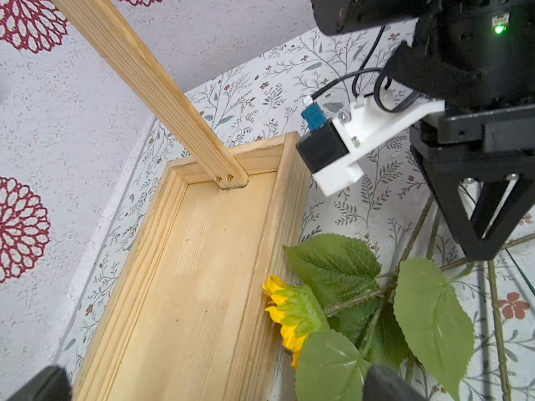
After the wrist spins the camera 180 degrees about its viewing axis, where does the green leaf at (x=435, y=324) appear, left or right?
Left.
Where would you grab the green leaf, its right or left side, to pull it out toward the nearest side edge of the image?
Right.
